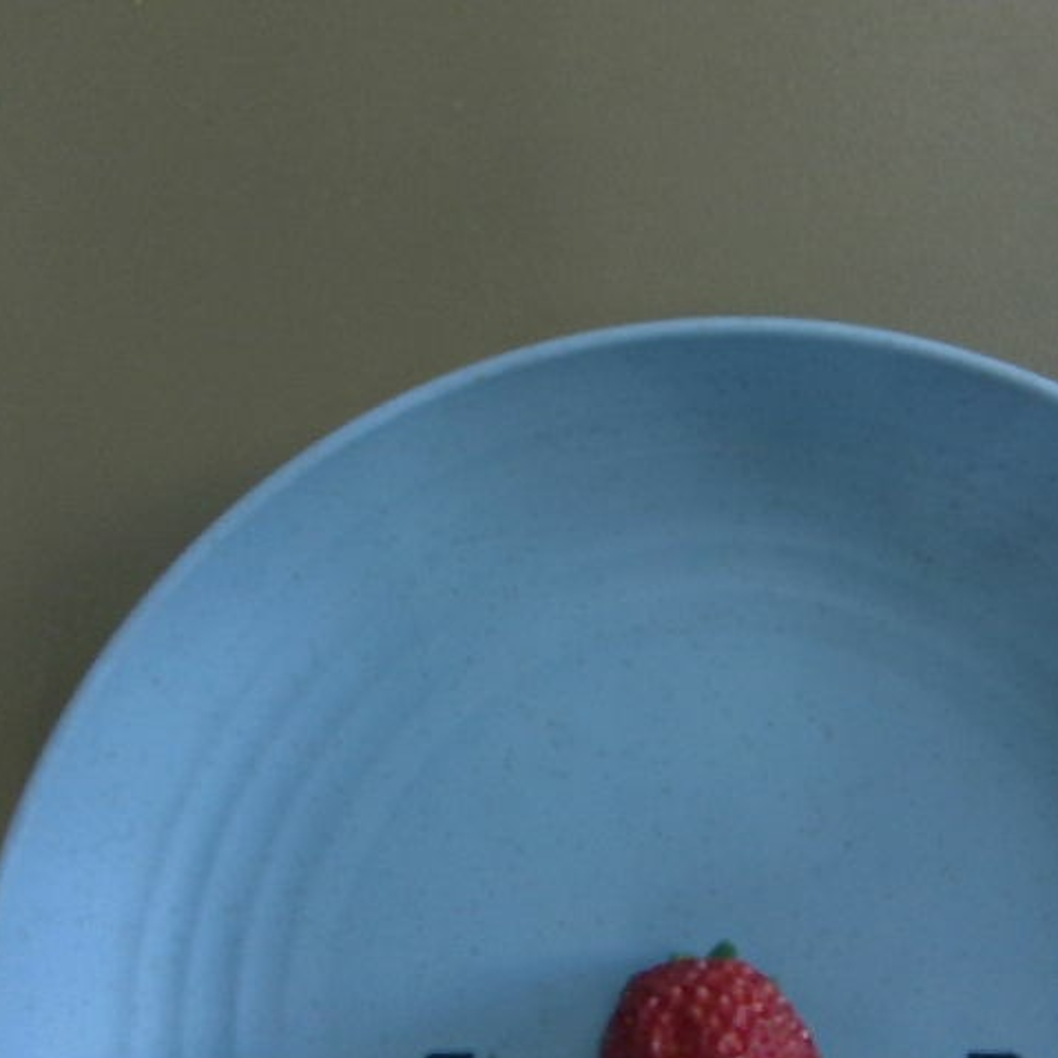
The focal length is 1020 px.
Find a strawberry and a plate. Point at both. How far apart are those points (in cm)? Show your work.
Strawberry: pixel (709, 1017), depth ≈ 15.8 cm
Plate: pixel (649, 667), depth ≈ 17.2 cm
Offset across the image ≈ 5.3 cm
Depth offset = 17.2 − 15.8 = 1.4 cm
Distance = √(offset across the image² + depth offset²) = √(5.3² + 1.4²) = 5.5 cm
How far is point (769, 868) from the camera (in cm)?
16.7
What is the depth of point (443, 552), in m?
0.166
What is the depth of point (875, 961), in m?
0.163
